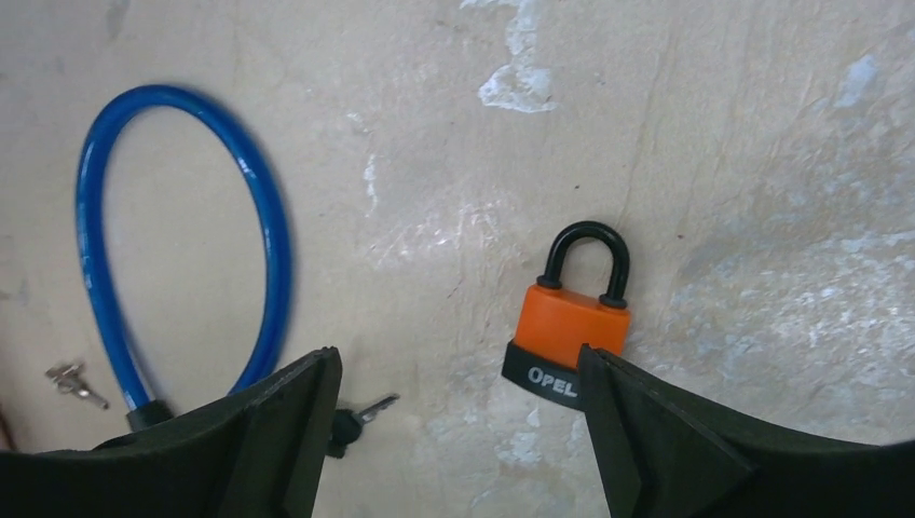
If the small key at pixel 351,420 rolls and bumps the padlock at pixel 567,321, does the padlock at pixel 567,321 get pushed left or right as the camera sees it?
Right

To tow the padlock at pixel 567,321 farther from the small key at pixel 351,420, which way should the robot drag it, left or right?
Right

Going from the bottom of the image toward the top, which do you get to later: the padlock at pixel 567,321 or the small key at pixel 351,420?
The padlock

